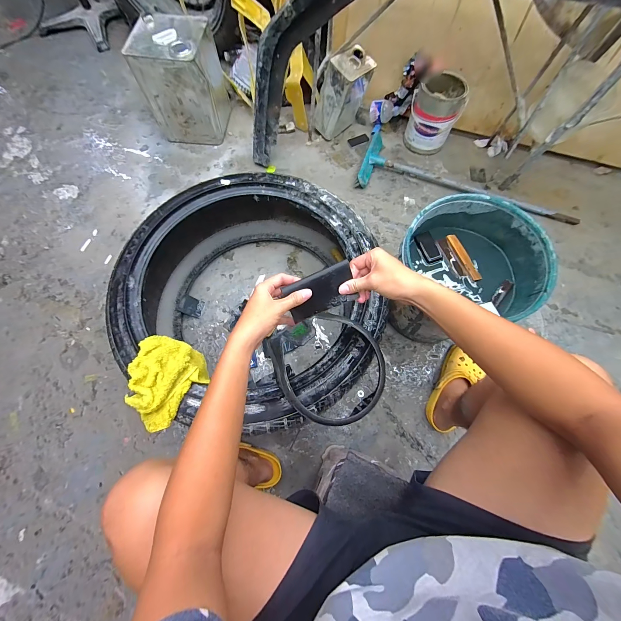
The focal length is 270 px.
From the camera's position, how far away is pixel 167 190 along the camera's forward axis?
103.9 centimetres

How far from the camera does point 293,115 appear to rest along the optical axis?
1.145 meters

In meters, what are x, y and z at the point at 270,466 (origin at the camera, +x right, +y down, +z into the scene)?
(-0.103, 0.397, 0.683)

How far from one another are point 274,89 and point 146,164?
1.999 ft

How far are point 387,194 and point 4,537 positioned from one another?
4.977ft

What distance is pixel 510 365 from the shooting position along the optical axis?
0.314 meters

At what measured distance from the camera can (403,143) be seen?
112.7 centimetres

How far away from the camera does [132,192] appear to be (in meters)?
1.043

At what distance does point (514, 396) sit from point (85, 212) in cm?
138.2

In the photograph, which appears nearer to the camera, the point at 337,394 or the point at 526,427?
the point at 526,427

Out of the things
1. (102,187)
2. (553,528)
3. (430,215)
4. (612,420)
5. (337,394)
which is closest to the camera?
(612,420)

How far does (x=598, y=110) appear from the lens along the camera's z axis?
0.769 meters

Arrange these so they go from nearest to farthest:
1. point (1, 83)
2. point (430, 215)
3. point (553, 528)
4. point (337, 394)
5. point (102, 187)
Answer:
point (553, 528), point (337, 394), point (430, 215), point (102, 187), point (1, 83)

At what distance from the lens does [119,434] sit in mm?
752

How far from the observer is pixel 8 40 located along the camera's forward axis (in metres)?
1.435

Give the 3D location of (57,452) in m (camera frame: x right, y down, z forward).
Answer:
(-0.699, 0.392, 0.741)

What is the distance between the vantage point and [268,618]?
29.6 centimetres

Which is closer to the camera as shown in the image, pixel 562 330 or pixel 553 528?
pixel 553 528

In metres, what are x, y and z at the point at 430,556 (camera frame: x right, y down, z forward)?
(0.136, 0.280, 0.305)

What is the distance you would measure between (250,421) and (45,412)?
2.250 ft

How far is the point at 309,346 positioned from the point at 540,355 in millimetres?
604

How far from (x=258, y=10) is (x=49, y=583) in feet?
5.751

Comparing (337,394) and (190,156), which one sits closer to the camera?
(337,394)
